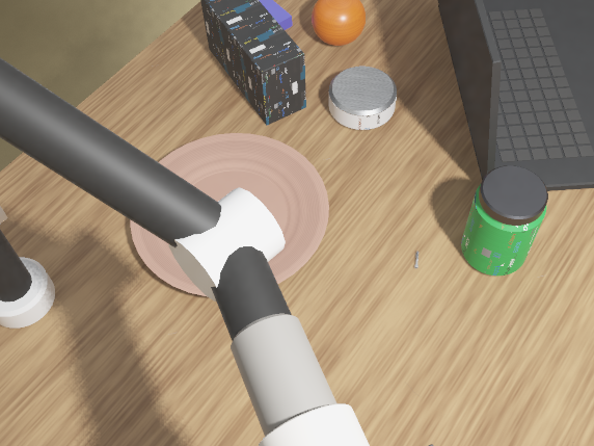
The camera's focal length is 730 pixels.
Of the laptop @ column 540, row 80 and the jar @ column 504, row 219, which one is farther from the camera? -> The laptop
Find the distance between the can @ column 362, row 98 and the camera. -> Around 905 millimeters
Say the depth of the box @ column 254, row 51. -> Around 871 millimeters
What's the distance between the can @ column 362, row 98 and the jar @ column 504, row 219? -> Around 272 millimeters
If I'm looking through this camera, how far away is the point at column 375, row 280? -> Around 803 millimeters
For the log: distance between the box @ column 254, row 51 and the point at column 464, row 57? -> Around 248 millimeters
hey which is further back, the point at column 525, row 95 or the point at column 475, row 47 -> The point at column 525, row 95
How much is the distance from the laptop @ column 540, row 80 to the point at column 573, row 260? -> Around 262 millimeters
